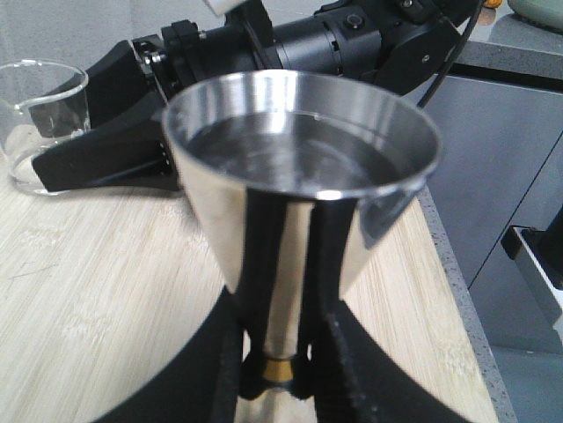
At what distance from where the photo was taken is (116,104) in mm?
275

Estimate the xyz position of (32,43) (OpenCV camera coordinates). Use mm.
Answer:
(-253, -152, 444)

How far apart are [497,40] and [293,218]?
2.544 ft

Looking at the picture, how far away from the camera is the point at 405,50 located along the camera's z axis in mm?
269

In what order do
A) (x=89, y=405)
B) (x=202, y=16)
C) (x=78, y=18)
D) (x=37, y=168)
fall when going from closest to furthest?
(x=89, y=405)
(x=37, y=168)
(x=78, y=18)
(x=202, y=16)

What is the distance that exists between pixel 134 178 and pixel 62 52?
0.275m

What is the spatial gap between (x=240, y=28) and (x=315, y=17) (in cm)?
5.2

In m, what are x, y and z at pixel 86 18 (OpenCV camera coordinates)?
(-0.233, -0.210, 0.523)

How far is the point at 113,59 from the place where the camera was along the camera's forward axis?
0.263 m

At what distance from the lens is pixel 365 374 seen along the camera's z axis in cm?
7.5

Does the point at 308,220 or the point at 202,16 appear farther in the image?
the point at 202,16

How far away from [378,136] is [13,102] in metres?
0.194

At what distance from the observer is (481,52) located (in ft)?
2.294

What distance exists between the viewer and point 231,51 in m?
0.245

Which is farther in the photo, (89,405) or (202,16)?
(202,16)

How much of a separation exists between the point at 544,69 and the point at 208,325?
794 mm

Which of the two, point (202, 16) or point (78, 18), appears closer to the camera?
point (78, 18)

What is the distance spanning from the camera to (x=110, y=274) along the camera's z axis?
0.672 ft

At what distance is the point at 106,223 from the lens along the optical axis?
23.1 cm

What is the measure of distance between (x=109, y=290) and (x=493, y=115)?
2.452ft

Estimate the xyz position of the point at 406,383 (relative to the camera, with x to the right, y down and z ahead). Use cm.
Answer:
(2.0, 3.1, 7.1)

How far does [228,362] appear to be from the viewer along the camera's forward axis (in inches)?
3.03

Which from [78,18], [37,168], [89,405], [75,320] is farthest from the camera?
[78,18]
